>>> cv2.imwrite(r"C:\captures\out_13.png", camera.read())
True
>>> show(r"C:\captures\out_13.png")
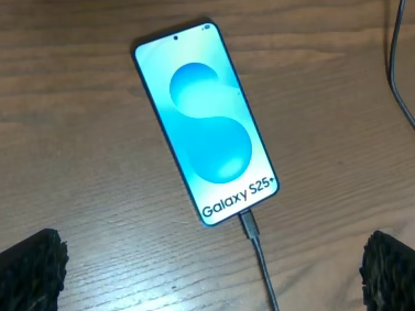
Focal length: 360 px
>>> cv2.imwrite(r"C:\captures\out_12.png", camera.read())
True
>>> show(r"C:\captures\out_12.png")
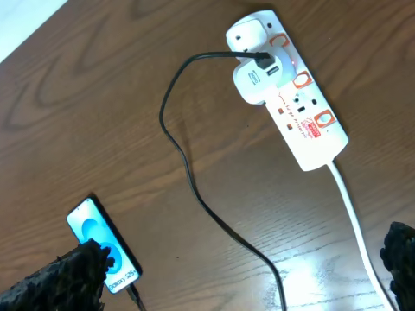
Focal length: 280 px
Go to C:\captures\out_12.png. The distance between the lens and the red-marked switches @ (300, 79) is 33.5 cm.
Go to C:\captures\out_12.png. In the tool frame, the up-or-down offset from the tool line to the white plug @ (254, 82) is 1.3 cm up.
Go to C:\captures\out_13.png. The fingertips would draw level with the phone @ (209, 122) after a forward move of 19.2 cm.
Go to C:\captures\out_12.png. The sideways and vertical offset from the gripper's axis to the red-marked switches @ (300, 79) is 7.8 cm to the right and 1.3 cm up.
